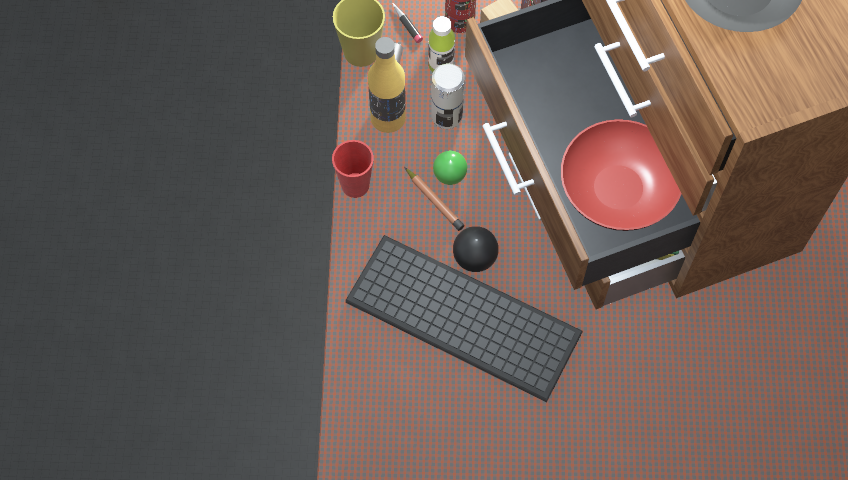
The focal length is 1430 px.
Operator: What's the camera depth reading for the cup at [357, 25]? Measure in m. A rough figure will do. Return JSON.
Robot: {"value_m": 2.5}
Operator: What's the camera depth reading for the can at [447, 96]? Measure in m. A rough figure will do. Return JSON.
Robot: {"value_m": 2.3}
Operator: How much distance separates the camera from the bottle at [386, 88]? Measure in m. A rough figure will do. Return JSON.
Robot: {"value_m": 2.3}
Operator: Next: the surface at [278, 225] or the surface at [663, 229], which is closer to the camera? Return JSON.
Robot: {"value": "surface at [663, 229]"}
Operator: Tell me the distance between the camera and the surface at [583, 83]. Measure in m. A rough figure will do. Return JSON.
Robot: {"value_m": 2.3}
